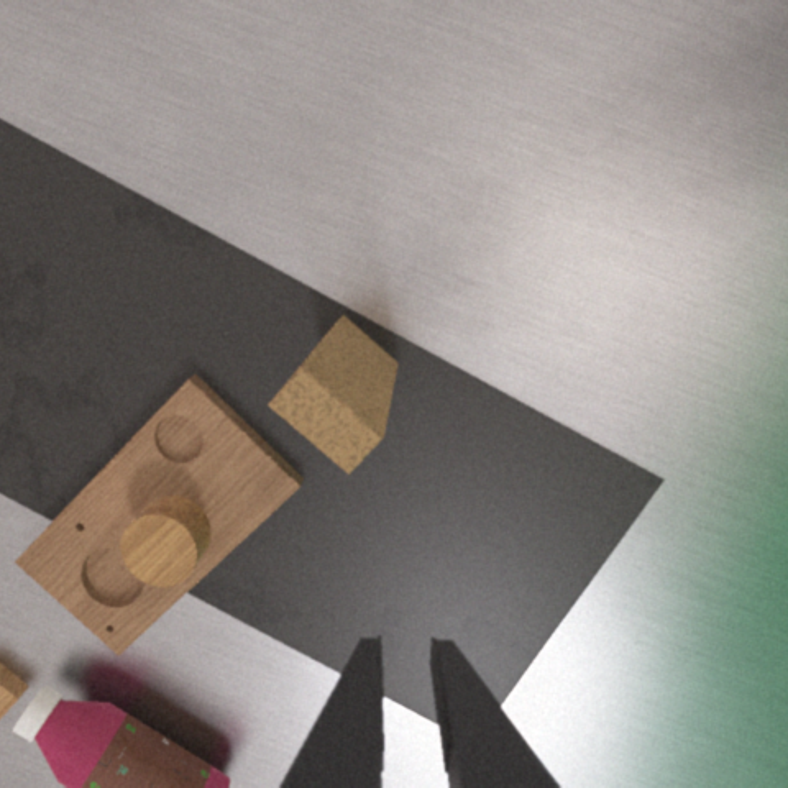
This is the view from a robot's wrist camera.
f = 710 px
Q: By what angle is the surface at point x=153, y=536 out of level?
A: Roughly 0 deg.
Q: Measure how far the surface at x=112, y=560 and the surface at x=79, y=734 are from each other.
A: Roughly 10.4 centimetres.
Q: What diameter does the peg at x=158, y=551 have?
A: Roughly 4.3 centimetres.
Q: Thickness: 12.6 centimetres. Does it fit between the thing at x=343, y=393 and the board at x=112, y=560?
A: No.
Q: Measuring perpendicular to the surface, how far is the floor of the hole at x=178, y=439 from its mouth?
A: Roughly 0.5 centimetres.
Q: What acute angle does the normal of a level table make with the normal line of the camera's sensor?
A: Roughly 14 deg.
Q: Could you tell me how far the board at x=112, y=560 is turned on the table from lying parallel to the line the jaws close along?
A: Roughly 46 deg.
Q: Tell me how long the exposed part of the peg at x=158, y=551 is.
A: Roughly 2.7 centimetres.
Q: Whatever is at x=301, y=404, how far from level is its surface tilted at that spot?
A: Roughly 0 deg.
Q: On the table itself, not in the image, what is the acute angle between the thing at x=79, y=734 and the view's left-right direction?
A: Roughly 34 deg.
